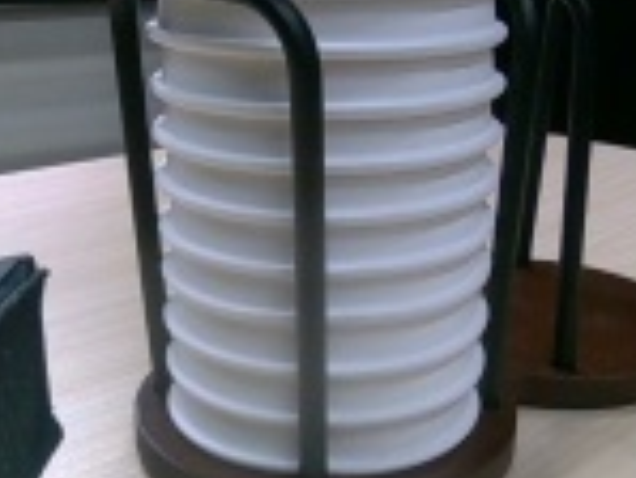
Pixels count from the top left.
| real distance the spot at pixel (441,296) to the spot at pixel (279,224) | 1.8 in |
| the spot at pixel (326,96) range from camera | 7.7 in |
| Euclidean distance the spot at pixel (296,224) to the spot at pixel (177,96) | 1.7 in |
| the spot at pixel (296,224) range from camera | 7.6 in |
| the spot at pixel (283,61) distance to camera | 7.6 in |
| d(the spot at pixel (283,61), the spot at pixel (326,96)) | 0.5 in |
| lens-to-spot at pixel (279,224) distance | 8.0 in |
| measured depth of the spot at pixel (441,296) | 8.7 in |
